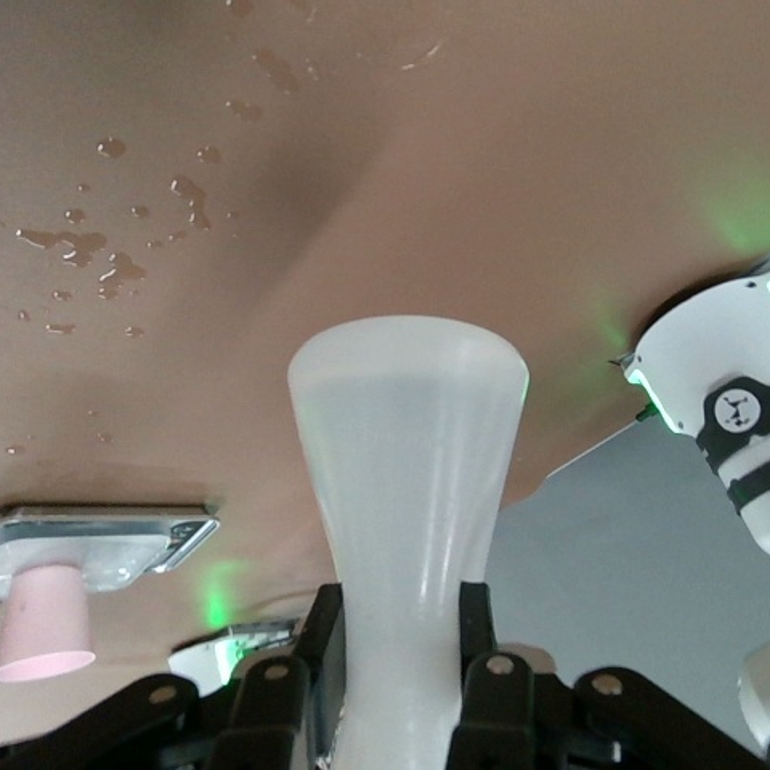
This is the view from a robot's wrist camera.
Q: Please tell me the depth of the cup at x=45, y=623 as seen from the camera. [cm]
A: About 52.9 cm from the camera.
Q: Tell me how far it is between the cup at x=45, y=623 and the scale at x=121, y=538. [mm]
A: About 88 mm, straight-line.
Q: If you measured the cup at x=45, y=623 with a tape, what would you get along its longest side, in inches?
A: Around 3.8 in long.
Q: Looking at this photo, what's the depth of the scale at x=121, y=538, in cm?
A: I'd say 57.1 cm.
